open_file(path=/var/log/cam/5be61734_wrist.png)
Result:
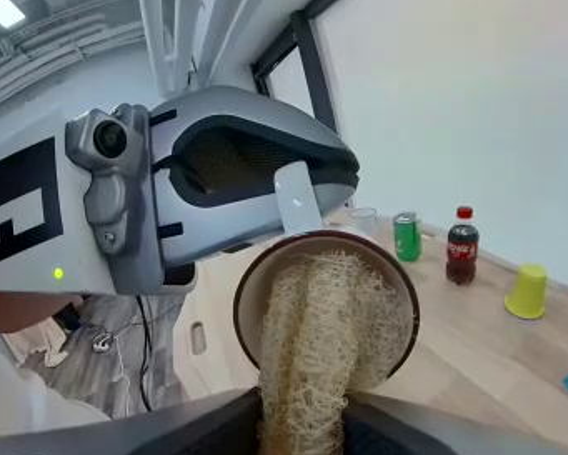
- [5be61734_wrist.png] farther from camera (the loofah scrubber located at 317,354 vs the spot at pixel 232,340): spot at pixel 232,340
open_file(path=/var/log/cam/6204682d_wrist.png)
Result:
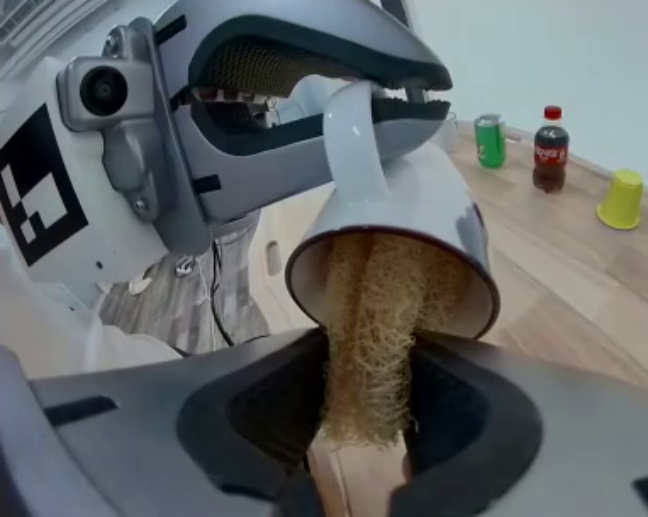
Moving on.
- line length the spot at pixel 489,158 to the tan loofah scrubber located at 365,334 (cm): 55.7
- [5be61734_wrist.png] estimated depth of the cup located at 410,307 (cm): 10.1
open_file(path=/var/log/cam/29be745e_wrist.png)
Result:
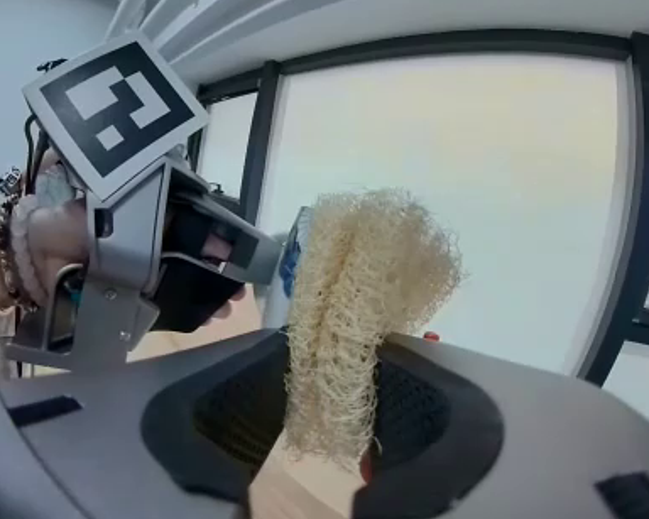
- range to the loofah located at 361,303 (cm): 9.7
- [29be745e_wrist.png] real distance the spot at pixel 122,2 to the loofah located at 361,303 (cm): 201.6
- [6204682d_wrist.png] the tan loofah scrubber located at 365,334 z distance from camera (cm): 8.1
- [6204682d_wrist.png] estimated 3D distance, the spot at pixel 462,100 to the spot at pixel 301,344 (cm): 138.8
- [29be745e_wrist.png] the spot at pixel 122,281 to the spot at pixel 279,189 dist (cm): 130.1
